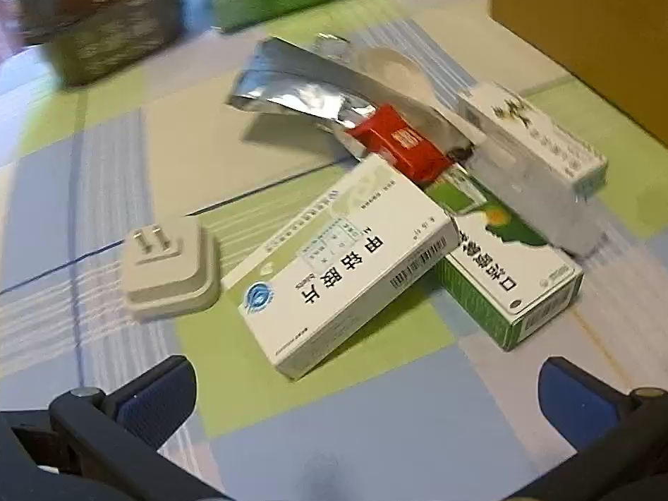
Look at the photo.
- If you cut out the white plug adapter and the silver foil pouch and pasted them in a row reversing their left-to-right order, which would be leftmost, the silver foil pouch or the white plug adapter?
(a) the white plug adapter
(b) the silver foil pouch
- b
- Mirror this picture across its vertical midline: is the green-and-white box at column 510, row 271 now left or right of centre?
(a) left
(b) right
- a
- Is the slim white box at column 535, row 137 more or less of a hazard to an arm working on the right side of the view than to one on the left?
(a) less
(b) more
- b
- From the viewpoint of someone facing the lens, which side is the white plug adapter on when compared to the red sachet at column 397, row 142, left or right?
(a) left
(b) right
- b
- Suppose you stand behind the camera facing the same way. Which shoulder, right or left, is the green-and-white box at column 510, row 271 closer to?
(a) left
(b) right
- b
